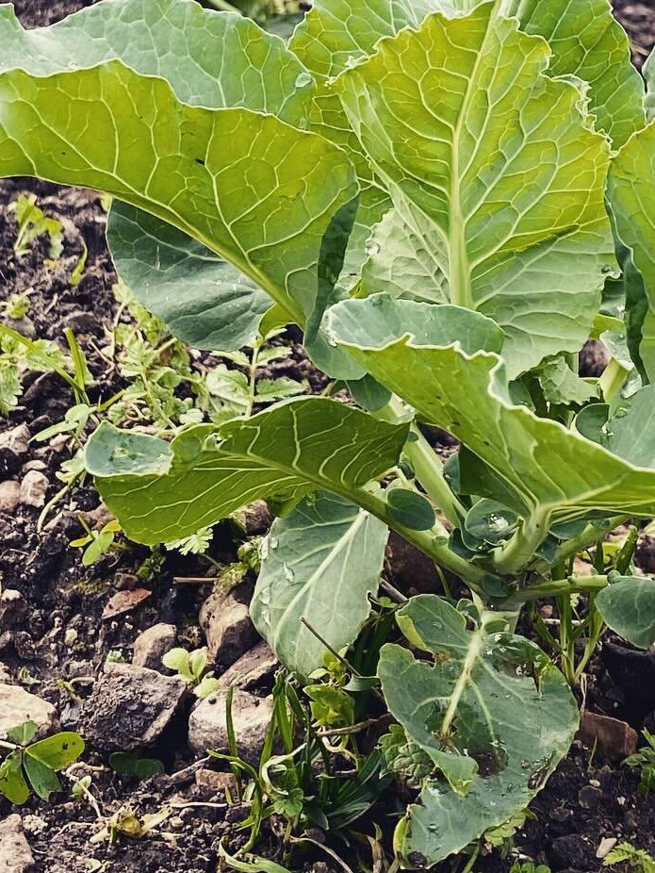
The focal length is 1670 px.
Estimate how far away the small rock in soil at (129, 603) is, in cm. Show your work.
Edge pixels: (103, 608), (151, 593)
Actual span ≈ 2.5 cm
Span in the image = √((151 − 103)² + (608 − 593)²) = 50 px
Depth = focal length × actual span / span in the image = 1670 × 2.5 / 50 = 83.5 cm
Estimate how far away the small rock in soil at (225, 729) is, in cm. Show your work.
Edge pixels: (188, 724), (270, 724)
Actual span ≈ 3.8 cm
Span in the image = 270 − 188 = 82 px
Depth = focal length × actual span / span in the image = 1670 × 3.8 / 82 = 77.4 cm
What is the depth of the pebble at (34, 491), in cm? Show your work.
Edge pixels: (34, 469), (34, 509)
Actual span ≈ 2.1 cm
Span in the image = 509 − 469 = 40 px
Depth = focal length × actual span / span in the image = 1670 × 2.1 / 40 = 87.7 cm
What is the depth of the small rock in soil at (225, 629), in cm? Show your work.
Edge pixels: (215, 591), (236, 659)
Actual span ≈ 3.4 cm
Span in the image = √((236 − 215)² + (659 − 591)²) = 71 px
Depth = focal length × actual span / span in the image = 1670 × 3.4 / 71 = 80.0 cm
